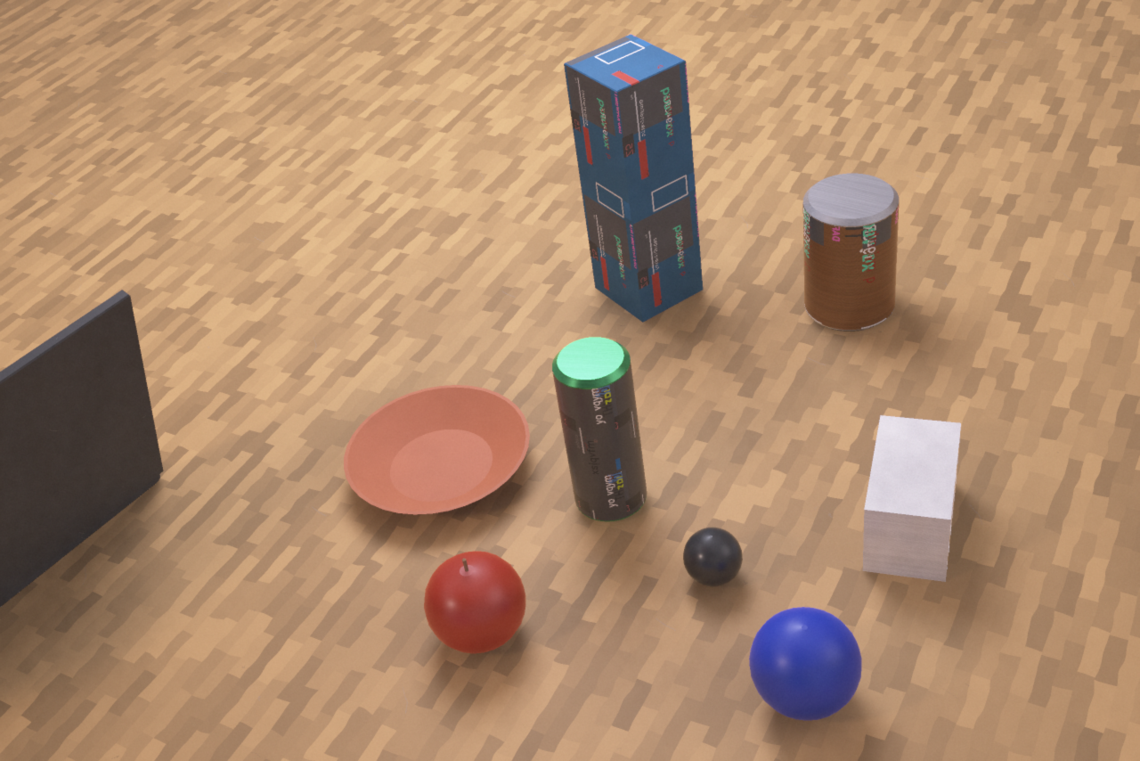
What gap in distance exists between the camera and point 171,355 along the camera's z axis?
117.0 cm

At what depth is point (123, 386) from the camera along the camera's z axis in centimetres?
93.1

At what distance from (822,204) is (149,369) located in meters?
0.60

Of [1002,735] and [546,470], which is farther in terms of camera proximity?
[546,470]

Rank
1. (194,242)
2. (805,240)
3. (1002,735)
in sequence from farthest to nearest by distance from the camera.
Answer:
(194,242) > (805,240) > (1002,735)

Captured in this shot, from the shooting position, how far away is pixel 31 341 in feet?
3.98

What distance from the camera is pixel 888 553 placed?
0.86 meters

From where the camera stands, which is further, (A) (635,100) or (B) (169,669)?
(A) (635,100)

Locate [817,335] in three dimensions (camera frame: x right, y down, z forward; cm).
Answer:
(20.3, -3.7, 107.7)

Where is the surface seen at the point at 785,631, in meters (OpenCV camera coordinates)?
(0.127, 0.147, 0.770)

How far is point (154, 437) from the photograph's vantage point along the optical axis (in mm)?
1001

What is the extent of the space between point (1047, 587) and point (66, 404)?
66.3cm

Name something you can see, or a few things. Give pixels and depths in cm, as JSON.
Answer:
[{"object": "block", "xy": [911, 498], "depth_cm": 84.6}, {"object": "plate", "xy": [436, 449], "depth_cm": 102.3}]

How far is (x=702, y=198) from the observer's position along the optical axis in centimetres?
125.8

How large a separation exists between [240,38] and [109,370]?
89.3 cm

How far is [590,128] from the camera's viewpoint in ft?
3.41

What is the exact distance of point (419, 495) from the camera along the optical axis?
985 millimetres

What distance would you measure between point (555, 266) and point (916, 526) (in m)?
0.47
